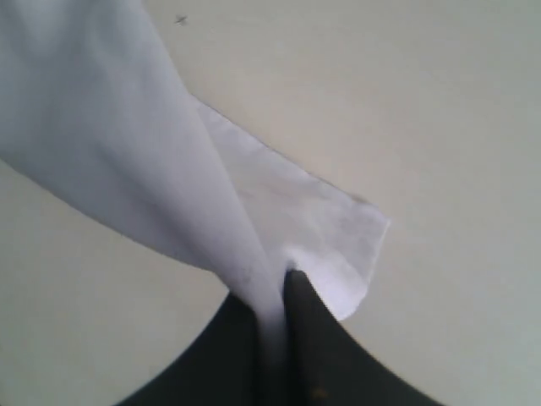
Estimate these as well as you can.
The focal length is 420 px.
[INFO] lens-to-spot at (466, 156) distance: 10.6 inches
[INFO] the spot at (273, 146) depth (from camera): 11.5 inches
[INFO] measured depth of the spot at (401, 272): 10.9 inches
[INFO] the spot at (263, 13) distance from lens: 11.5 inches
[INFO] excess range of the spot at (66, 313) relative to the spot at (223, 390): 10.3 inches
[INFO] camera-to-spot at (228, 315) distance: 3.6 inches
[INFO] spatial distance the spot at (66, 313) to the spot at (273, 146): 8.1 inches
